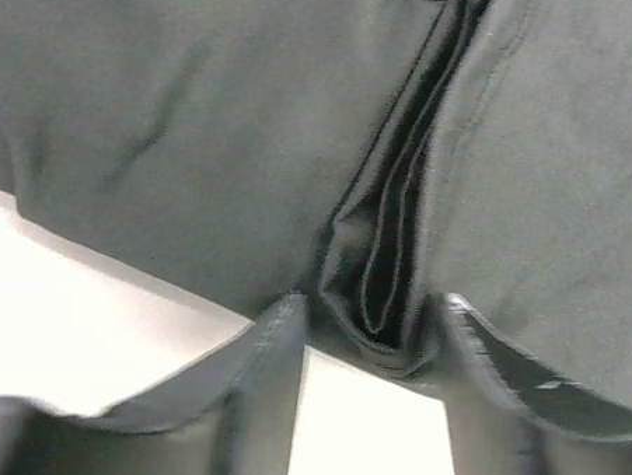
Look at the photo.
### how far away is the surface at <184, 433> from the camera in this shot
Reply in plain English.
Seen from the camera, the surface at <184, 433> lies at a depth of 57 millimeters.

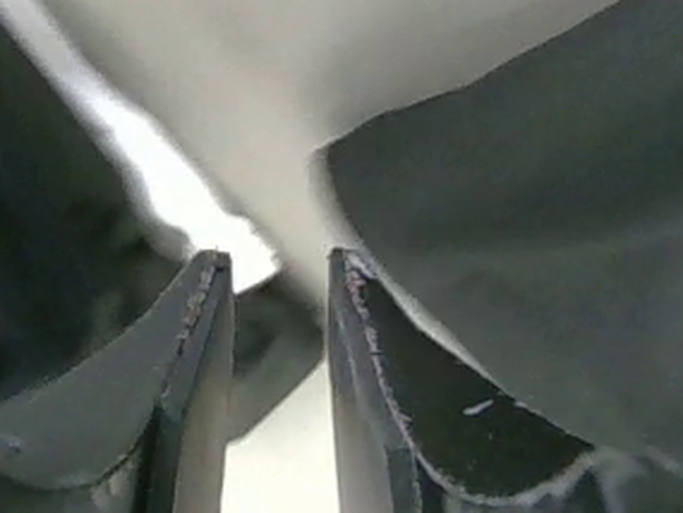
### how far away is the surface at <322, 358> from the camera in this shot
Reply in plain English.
Seen from the camera, the surface at <322, 358> lies at a depth of 217 millimeters.

